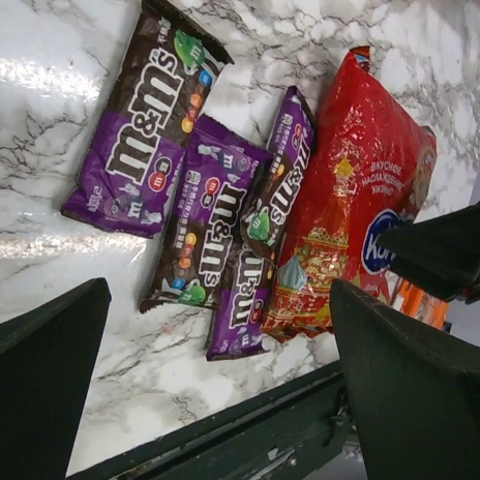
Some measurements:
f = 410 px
The red bag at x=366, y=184: left or right of the hand?
right
remaining TCP advance to the red bag, in metres? Digits only.
0.165
Give me the fingertip distance to the purple packet at x=221, y=163. [metres] Digits only.
0.133
